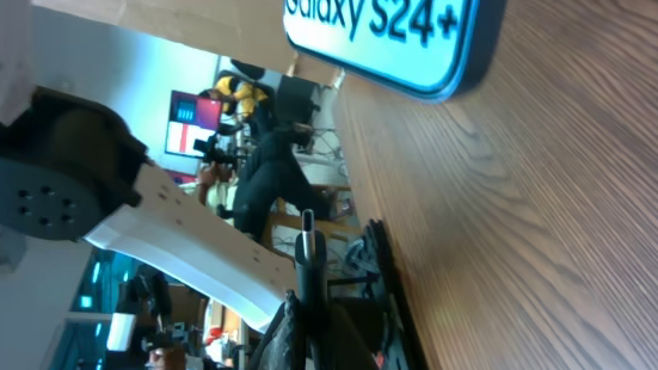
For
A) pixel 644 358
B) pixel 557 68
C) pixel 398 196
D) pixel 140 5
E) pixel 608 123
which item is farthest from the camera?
pixel 140 5

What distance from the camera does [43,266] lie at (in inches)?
152.16

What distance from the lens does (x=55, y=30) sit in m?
3.393

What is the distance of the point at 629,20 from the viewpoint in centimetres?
27.4

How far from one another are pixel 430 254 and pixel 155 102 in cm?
388.0

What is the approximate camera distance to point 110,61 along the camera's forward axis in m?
3.565

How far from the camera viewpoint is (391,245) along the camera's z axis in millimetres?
516

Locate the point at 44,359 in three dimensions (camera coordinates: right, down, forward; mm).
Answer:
(-2640, 1626, 3549)

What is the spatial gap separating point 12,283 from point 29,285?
135 millimetres

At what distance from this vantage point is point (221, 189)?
212.0 centimetres

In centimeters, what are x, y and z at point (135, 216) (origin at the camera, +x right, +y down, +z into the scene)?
(-14.5, 2.4, 28.8)

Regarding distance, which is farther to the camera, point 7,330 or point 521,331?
point 7,330

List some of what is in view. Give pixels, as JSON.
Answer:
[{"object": "phone", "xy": [387, 16]}]

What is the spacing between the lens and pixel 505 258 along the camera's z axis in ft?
1.107

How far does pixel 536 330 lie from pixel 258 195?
4.398ft

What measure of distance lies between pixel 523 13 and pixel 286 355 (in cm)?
40.8

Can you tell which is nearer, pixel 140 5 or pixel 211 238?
pixel 211 238

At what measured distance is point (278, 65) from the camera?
0.725m
